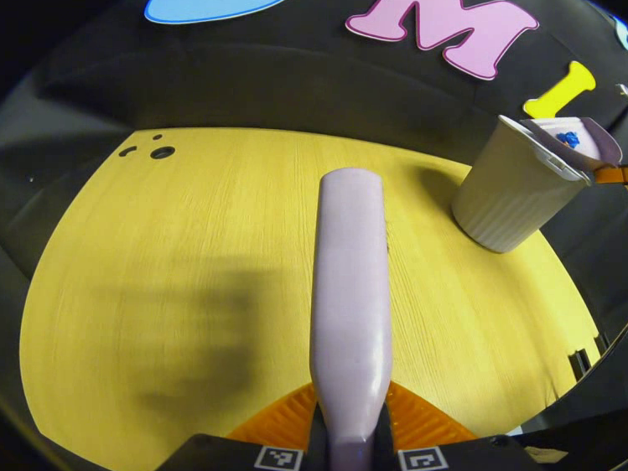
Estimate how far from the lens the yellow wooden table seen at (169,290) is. 11.2 inches.
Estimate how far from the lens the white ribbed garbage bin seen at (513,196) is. 13.7 inches.
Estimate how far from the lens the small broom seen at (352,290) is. 4.3 inches.
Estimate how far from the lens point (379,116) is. 21.7 inches.
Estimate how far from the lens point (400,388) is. 4.3 inches.
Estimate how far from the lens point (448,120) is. 21.3 inches.
